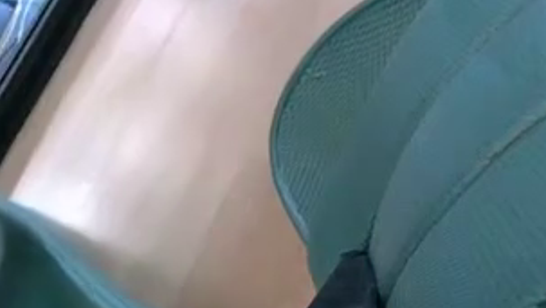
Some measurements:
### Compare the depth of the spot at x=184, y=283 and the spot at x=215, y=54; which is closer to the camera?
The spot at x=184, y=283

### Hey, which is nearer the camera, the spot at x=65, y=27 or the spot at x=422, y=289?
The spot at x=422, y=289

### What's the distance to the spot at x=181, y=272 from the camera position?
21.6 cm

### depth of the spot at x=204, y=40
28.3 cm

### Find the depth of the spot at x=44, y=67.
38.5 cm

